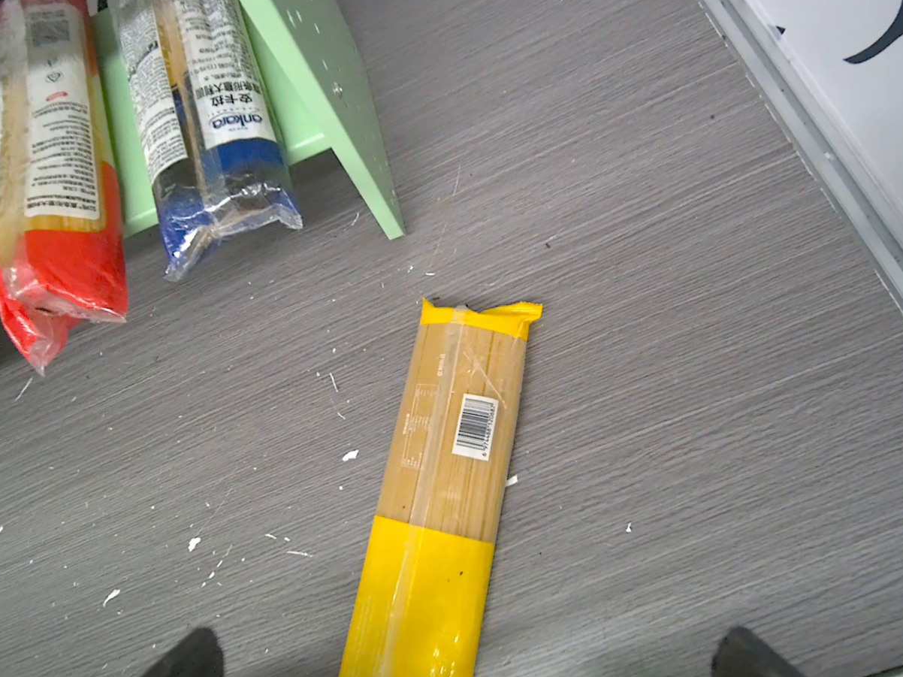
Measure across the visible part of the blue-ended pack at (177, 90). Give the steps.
Actual span ~ 7.5 cm
Opposite edges: (132, 100), (259, 74)
Span in the image = sqrt((259 - 132)**2 + (100 - 74)**2) = 130 px
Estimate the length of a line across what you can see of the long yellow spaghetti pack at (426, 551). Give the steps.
Actual span ~ 8.2 cm
Opposite edges: (370, 541), (491, 563)
Span in the image = sqrt((491 - 370)**2 + (563 - 541)**2) = 123 px
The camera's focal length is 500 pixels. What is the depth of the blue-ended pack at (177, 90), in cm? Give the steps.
Depth = focal length * actual span / span in the image = 500 * 7.5 / 130 = 28.8 cm
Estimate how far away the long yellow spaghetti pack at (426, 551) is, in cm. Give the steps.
Depth = focal length * actual span / span in the image = 500 * 8.2 / 123 = 33.3 cm
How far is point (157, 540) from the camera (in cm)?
39.0
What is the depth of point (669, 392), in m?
0.337
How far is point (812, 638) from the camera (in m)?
0.281
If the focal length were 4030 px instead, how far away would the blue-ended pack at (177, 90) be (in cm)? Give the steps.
Depth = focal length * actual span / span in the image = 4030 * 7.5 / 130 = 232.5 cm
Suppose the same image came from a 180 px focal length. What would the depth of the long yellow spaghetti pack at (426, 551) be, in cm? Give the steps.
Depth = focal length * actual span / span in the image = 180 * 8.2 / 123 = 12.0 cm
